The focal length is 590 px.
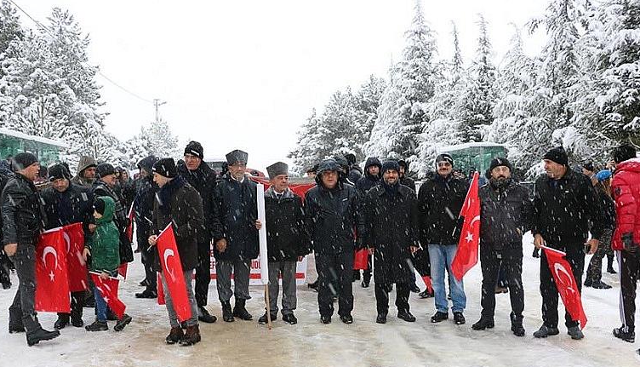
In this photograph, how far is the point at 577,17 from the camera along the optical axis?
26.2 meters

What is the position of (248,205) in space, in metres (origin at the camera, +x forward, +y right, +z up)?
(7.62, -0.93, -0.29)

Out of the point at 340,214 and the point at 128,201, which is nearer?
the point at 340,214

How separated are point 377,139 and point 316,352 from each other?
3917cm

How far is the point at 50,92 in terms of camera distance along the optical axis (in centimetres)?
4161

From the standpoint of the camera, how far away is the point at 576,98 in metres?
24.1

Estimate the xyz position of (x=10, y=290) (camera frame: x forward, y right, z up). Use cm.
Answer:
(921, -486, -169)

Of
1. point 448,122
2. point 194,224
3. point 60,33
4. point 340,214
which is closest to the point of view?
point 194,224

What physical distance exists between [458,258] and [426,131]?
3132 cm

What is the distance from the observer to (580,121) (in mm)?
22849

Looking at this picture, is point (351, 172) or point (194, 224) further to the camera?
point (351, 172)

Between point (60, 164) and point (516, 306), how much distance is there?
219 inches

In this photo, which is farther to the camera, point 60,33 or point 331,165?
point 60,33

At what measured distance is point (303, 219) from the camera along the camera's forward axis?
7734 millimetres

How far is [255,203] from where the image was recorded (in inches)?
302

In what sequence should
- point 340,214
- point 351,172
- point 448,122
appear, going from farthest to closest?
1. point 448,122
2. point 351,172
3. point 340,214

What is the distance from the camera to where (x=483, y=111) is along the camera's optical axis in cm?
3724

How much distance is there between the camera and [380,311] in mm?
7498

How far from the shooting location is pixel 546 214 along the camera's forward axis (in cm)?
667

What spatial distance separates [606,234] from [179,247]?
6904 mm

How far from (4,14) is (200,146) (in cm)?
5014

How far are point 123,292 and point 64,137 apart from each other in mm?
36611

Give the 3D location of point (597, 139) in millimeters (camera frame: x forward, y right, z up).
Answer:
(22173, 10302, 1639)
